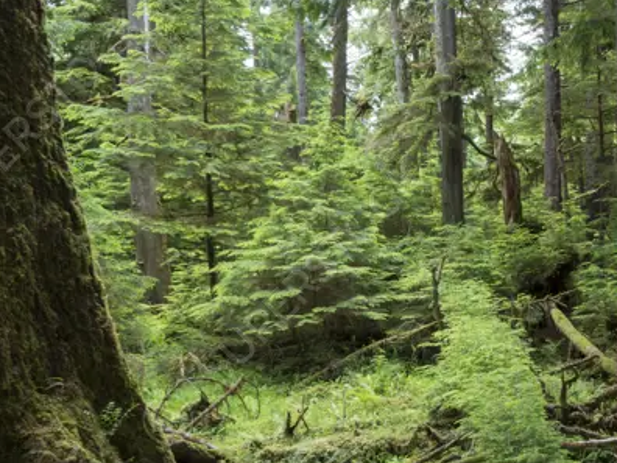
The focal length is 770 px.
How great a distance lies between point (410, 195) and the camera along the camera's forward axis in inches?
616

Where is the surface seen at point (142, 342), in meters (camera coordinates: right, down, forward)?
(-2.17, 1.51, 10.85)

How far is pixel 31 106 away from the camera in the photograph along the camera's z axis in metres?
4.17

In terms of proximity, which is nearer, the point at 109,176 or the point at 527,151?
the point at 109,176

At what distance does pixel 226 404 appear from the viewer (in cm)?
919

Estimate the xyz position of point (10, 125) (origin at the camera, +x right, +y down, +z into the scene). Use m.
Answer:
(-1.41, -0.51, 4.04)

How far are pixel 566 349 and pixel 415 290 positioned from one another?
10.2ft

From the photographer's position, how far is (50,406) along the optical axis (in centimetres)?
387

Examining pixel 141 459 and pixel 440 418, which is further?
pixel 440 418

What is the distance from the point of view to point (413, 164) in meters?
16.2

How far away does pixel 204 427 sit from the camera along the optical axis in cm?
778

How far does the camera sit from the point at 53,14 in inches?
695

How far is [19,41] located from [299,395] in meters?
6.31

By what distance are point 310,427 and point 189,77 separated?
9251mm

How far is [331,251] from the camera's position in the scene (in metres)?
12.0

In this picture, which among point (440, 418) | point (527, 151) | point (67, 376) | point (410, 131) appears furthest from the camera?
point (527, 151)

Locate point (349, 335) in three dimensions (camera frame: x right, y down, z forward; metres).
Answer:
(0.72, 1.72, 12.67)

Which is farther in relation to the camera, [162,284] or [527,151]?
[527,151]

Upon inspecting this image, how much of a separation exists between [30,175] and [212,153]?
36.1 feet

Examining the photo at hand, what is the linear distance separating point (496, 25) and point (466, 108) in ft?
12.0

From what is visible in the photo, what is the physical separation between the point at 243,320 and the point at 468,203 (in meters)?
8.13

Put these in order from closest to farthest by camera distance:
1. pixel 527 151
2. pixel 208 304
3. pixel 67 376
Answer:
pixel 67 376
pixel 208 304
pixel 527 151

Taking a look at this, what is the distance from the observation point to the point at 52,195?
167 inches
